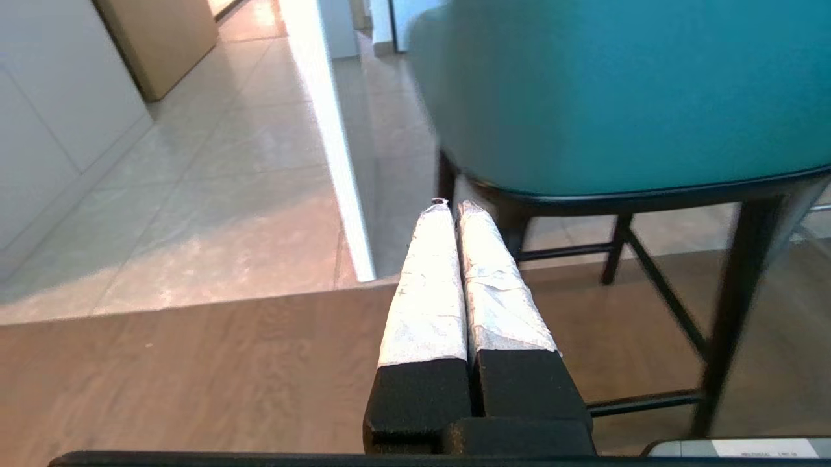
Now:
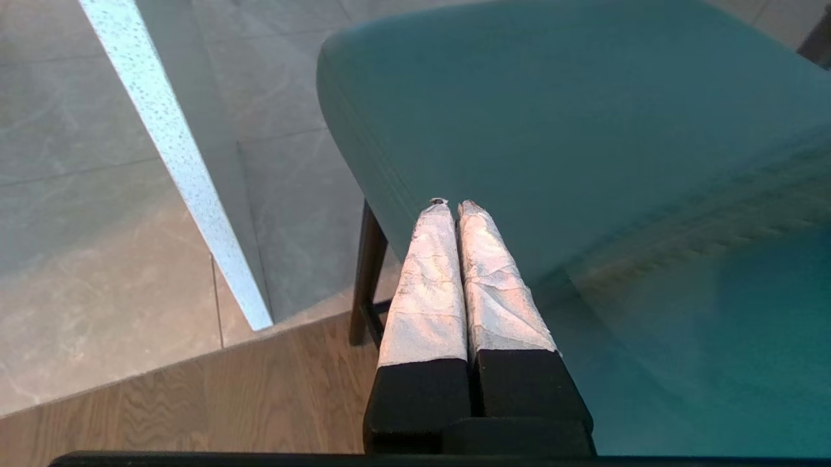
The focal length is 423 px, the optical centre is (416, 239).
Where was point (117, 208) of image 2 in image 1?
[286, 195]
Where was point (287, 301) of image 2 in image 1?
[389, 265]
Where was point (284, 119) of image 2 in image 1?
[415, 144]
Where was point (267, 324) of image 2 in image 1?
[370, 279]
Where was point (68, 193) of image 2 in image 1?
[258, 183]
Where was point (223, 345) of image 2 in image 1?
[335, 287]
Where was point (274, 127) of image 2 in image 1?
[407, 149]
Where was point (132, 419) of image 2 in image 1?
[265, 323]
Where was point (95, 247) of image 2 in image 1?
[267, 216]
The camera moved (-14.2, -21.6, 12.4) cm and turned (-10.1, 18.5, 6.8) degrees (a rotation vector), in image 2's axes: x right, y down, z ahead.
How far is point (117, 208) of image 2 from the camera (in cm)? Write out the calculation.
Same point in image 1: (286, 195)
Lens distortion: small
Corrected for the turn = (286, 195) rotated by (10.1, -18.5, -6.8) degrees = (94, 130)
Shift in y = 130 − 208 = -78 px
Pixels from centre = 130 − 239 = -109 px
Depth = (focal length × move down − pixels from centre × move ahead) ÷ shift = (423 × (-21.6) − (-109) × 12.4) ÷ (-78) = (-9136.8 − (-1351.6)) ÷ (-78) = -7785.2 ÷ (-78) = 99.8 cm
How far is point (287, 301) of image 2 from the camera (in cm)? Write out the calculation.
Same point in image 1: (389, 265)
Lens distortion: small
Corrected for the turn = (389, 265) rotated by (10.1, -18.5, -6.8) degrees = (242, 201)
Shift in y = 201 − 301 = -100 px
Pixels from centre = 201 − 239 = -38 px
Depth = (focal length × move down − pixels from centre × move ahead) ÷ shift = (423 × (-21.6) − (-38) × 12.4) ÷ (-100) = (-9136.8 − (-471.2)) ÷ (-100) = -8665.6 ÷ (-100) = 86.7 cm
